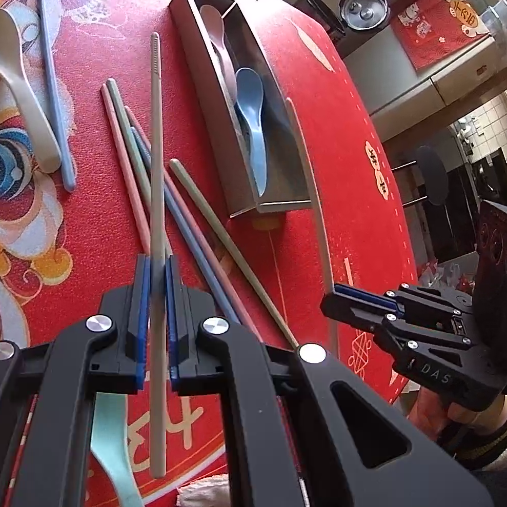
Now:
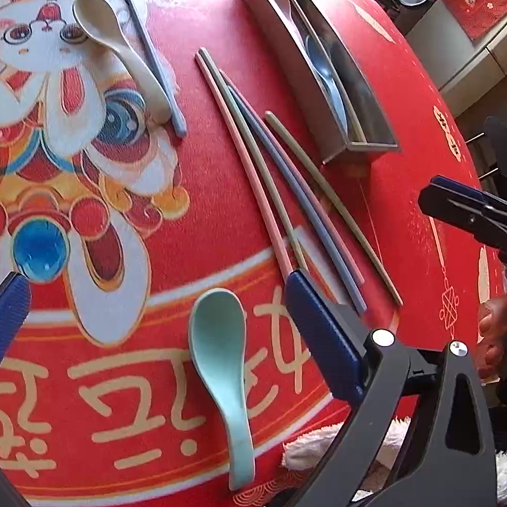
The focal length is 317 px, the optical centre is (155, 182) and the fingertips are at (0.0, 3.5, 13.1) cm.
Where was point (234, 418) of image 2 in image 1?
[120, 475]
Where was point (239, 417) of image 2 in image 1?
[124, 475]
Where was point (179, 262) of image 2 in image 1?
[58, 330]
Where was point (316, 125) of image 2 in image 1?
[226, 175]
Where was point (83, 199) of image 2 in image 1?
out of view
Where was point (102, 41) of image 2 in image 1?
out of view
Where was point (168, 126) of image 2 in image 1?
[56, 177]
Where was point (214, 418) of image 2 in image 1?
[100, 474]
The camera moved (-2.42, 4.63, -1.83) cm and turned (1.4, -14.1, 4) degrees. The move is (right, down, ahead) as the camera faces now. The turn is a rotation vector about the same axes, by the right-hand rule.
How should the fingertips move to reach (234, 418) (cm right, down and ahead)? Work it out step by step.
Match in image 1: (120, 475)
Lens distortion: too large to triangulate
Estimated depth ≈ 14.2 cm
Right of the camera ≈ 4.6 cm
Down from the camera ≈ 13.7 cm
From the fingertips = (right, down, depth) − fingertips = (4.6, 13.7, 14.2) − (0.0, 3.5, 13.1) = (4.6, 10.2, 1.1) cm
Between the fingers? no
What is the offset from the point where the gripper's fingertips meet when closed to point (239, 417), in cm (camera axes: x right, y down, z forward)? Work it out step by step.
Match in image 1: (124, 475)
Lens distortion: too large to triangulate
Estimated depth ≈ 14.3 cm
Right of the camera ≈ 4.9 cm
Down from the camera ≈ 13.8 cm
From the fingertips = (right, down, depth) − fingertips = (4.9, 13.8, 14.3) − (0.0, 3.5, 13.1) = (4.9, 10.3, 1.2) cm
Between the fingers? no
